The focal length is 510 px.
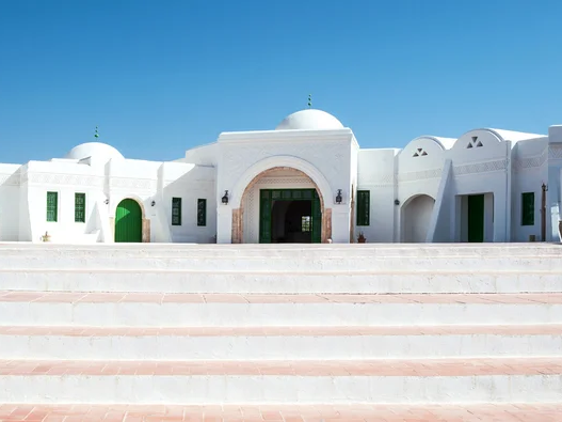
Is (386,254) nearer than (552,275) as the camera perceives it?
No

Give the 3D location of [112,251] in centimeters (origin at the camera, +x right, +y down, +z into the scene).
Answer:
(-242, 58, 723)

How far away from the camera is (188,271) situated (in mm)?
6396

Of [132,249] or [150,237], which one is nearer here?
[132,249]

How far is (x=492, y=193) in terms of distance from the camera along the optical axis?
17146mm

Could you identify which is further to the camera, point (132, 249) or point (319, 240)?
point (319, 240)

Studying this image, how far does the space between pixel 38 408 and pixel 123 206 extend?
1721 centimetres

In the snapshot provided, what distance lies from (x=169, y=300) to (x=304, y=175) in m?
14.6

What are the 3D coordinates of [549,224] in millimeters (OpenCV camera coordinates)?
(7121, 368, 13583)

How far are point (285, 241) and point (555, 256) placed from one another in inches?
757

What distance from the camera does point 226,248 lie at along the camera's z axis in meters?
9.29

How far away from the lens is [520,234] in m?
15.7

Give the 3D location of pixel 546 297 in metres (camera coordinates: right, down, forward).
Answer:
(3.04, 0.99, 5.86)

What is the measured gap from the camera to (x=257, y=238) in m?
19.5

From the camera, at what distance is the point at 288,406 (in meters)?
3.96

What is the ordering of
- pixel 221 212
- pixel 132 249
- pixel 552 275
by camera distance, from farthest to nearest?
pixel 221 212
pixel 132 249
pixel 552 275

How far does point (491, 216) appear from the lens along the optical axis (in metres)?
17.3

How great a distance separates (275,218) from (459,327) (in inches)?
784

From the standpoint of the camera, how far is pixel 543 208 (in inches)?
579

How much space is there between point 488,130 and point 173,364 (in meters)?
15.2

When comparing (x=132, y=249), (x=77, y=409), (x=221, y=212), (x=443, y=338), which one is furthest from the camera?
(x=221, y=212)

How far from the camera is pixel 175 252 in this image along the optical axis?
8233 mm

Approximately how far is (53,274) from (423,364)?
426 cm
